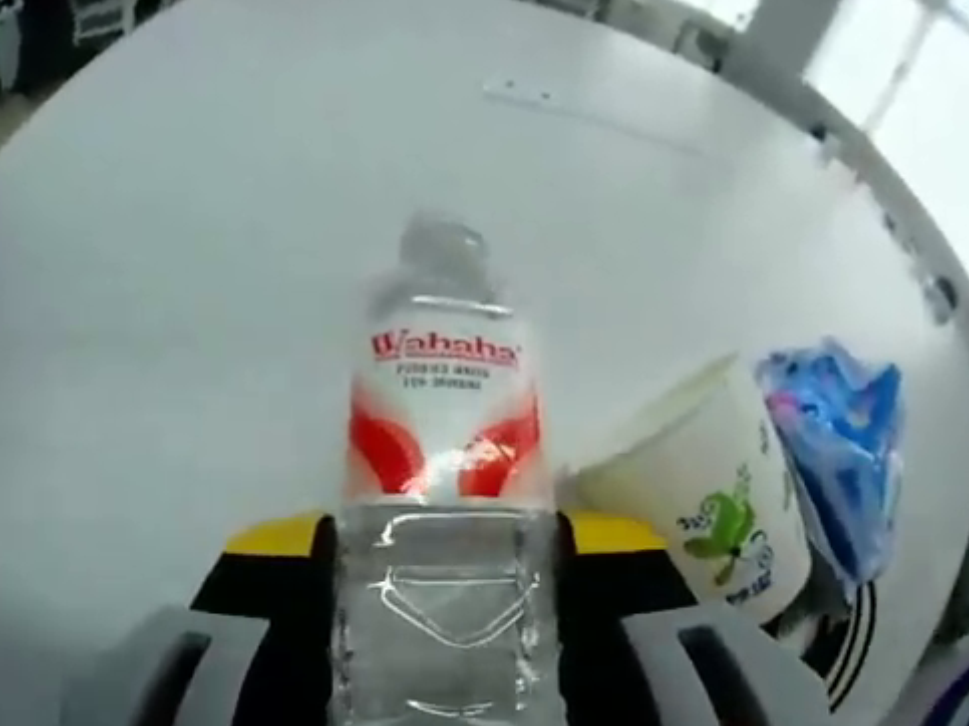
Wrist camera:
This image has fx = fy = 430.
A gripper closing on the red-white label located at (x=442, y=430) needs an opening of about 4 cm.
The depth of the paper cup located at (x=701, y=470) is 9 cm.
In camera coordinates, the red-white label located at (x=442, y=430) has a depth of 9 cm.
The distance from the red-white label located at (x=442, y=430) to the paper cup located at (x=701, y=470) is 7 cm.
